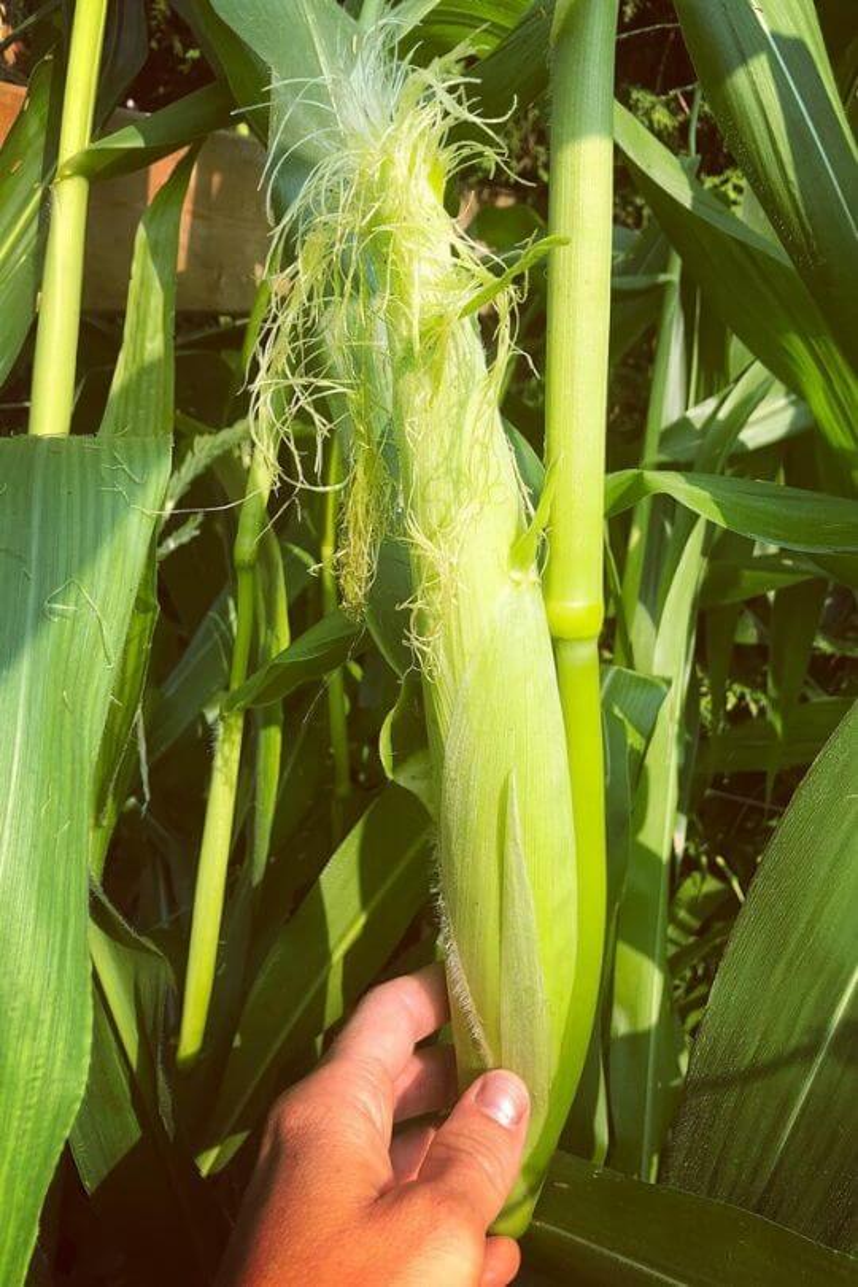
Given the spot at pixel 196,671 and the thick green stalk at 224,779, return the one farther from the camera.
spot at pixel 196,671

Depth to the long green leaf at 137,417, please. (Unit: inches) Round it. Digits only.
21

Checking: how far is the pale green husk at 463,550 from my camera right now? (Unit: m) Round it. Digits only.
0.41

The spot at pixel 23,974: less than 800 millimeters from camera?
Yes

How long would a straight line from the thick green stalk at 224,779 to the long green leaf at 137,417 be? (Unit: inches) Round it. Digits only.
5

